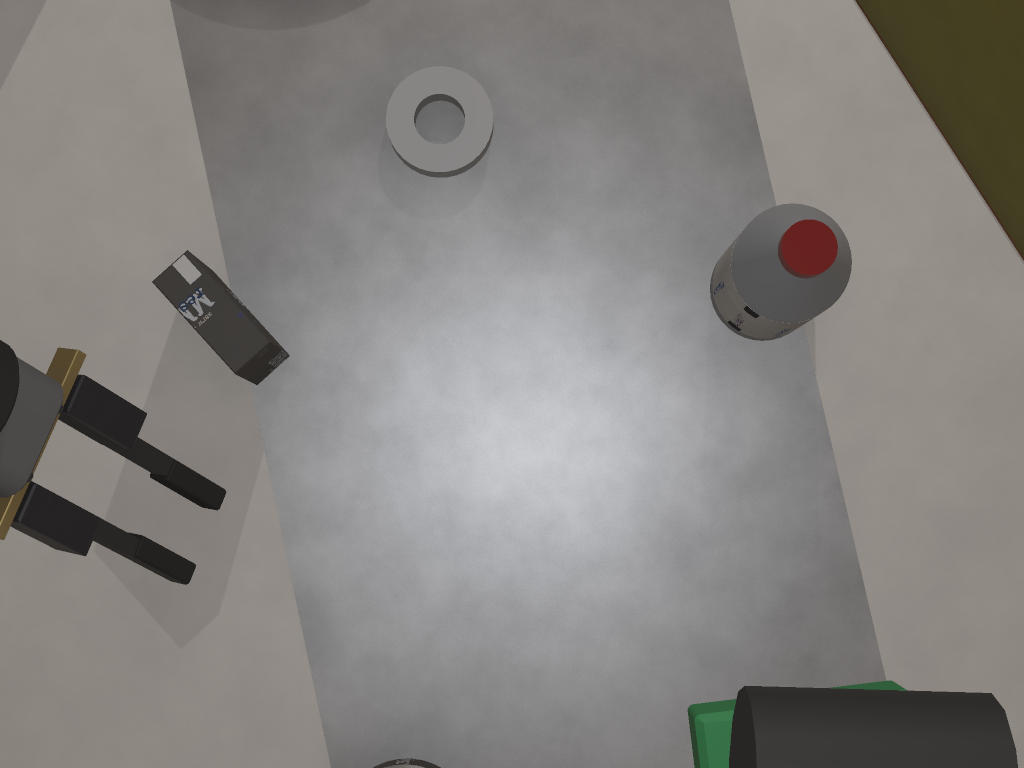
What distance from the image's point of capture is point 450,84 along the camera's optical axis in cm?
113.3

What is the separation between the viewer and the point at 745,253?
1.009 metres

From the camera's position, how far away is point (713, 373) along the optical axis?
1140 mm

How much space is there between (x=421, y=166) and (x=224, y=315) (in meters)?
0.167

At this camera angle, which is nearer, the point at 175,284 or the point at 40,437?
the point at 40,437

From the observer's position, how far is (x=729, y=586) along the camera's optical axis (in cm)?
113.1

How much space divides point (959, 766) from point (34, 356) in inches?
26.11

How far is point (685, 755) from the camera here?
112.3cm

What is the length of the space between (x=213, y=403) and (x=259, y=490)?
0.062 metres

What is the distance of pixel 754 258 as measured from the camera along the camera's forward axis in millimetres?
1001

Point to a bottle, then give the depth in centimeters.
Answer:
[781,272], 98.5 centimeters

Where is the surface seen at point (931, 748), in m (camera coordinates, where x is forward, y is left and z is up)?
(0.712, -0.165, -0.143)

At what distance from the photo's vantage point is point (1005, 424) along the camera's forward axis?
1.138m

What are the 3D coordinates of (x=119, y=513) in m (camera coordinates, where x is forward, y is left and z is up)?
(1.133, 0.245, -0.081)

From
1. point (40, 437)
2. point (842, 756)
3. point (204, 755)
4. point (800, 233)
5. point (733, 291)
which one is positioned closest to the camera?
point (842, 756)

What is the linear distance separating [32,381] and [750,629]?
0.505 meters

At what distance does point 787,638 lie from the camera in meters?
1.128
